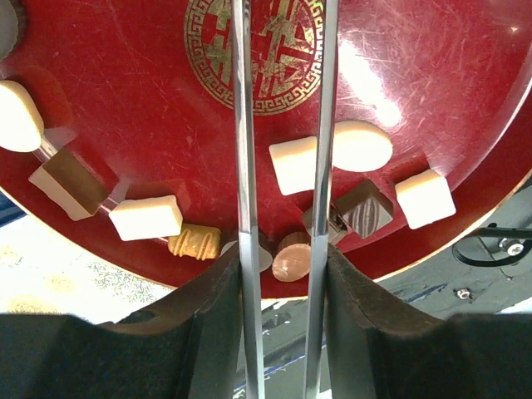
Which way, left or right, should the robot turn its wrist to bring the glossy red plate at (468, 72) to the middle of the picture?
a. right b. left
a
If the camera swivels sideways, in which direction, right or left, does the glossy red plate at (468, 72) get centred before it is lost?
a. left b. right
b
